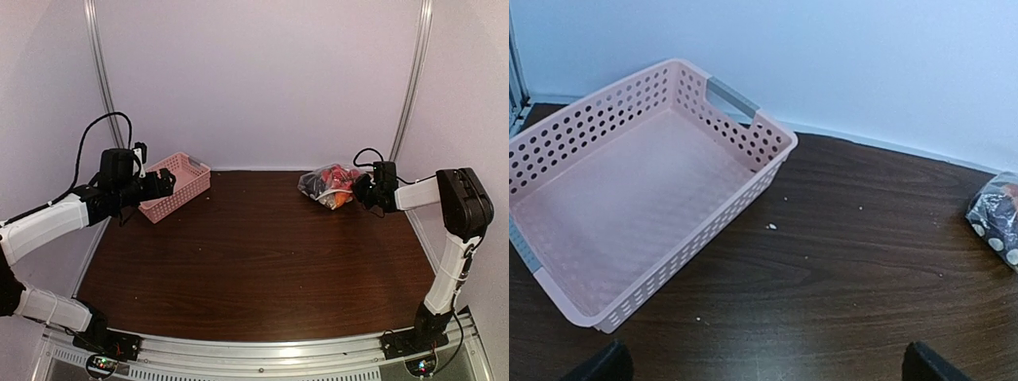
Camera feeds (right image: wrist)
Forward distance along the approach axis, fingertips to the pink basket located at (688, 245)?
17.2 centimetres.
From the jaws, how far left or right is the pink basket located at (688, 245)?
6.8 centimetres to the left.
